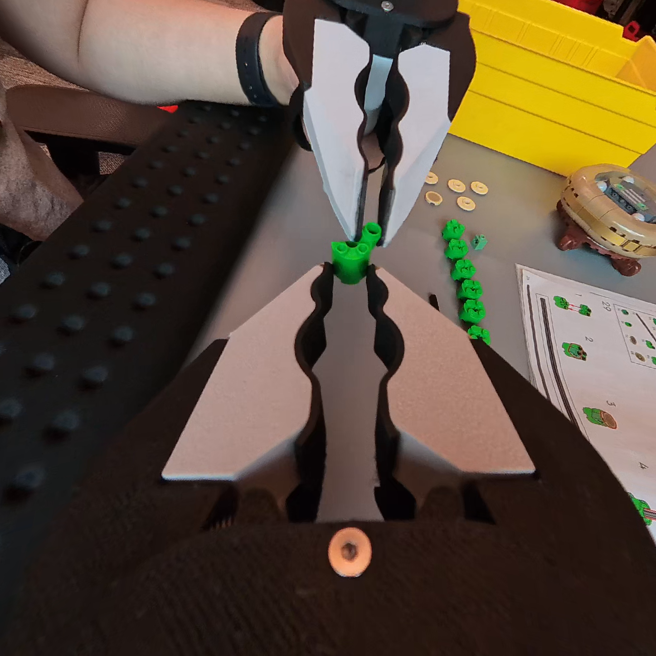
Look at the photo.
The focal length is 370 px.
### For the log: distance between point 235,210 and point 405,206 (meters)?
About 0.142 meters.

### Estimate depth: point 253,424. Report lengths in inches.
About 3.0 inches.

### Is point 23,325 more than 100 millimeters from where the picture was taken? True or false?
True.

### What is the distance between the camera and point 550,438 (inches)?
About 2.7 inches.

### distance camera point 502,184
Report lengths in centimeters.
About 34.9 centimeters.

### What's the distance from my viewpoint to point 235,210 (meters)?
About 0.244 meters.

